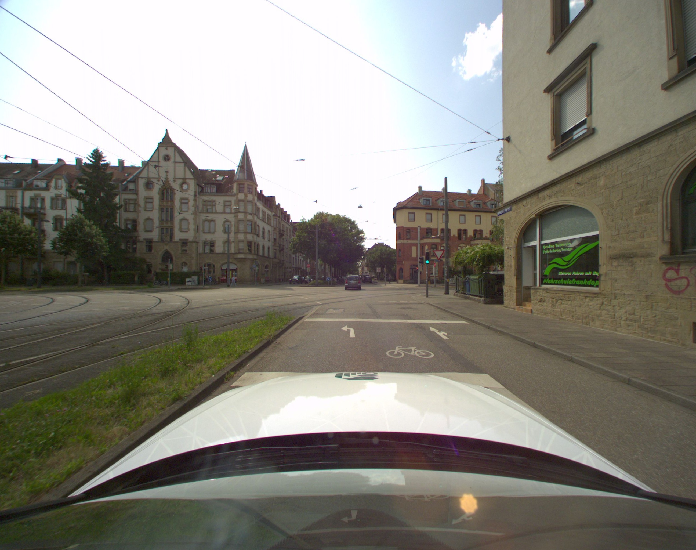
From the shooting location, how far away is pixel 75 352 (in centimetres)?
509

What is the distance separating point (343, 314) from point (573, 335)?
6915 millimetres

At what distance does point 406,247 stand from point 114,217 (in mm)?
47636

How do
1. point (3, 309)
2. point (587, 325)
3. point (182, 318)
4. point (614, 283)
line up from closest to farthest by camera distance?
1. point (614, 283)
2. point (587, 325)
3. point (182, 318)
4. point (3, 309)

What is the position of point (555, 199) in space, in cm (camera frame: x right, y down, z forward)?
(673, -244, 865)

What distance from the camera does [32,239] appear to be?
30.3m

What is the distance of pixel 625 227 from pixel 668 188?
1.11 metres

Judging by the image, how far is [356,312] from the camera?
10.8 metres

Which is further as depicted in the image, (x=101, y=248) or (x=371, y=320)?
(x=101, y=248)

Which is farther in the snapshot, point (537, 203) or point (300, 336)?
point (537, 203)

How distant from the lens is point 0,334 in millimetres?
6708

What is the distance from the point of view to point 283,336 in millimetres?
6407

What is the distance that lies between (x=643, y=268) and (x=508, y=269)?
536 cm

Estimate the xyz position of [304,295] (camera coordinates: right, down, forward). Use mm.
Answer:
(-3640, 1651, 19495)

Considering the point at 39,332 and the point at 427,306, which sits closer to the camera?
the point at 39,332

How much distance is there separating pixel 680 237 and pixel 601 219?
5.50 ft

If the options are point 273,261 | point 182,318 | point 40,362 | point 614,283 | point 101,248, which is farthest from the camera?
point 273,261

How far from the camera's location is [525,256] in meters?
10.8

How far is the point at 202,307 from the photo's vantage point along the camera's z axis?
12389 mm

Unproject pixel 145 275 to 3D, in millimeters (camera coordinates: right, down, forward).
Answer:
(-34427, 384, 43225)

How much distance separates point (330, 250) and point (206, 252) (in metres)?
22.1

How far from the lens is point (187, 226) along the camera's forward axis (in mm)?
44448

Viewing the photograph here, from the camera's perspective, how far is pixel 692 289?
5.12 m
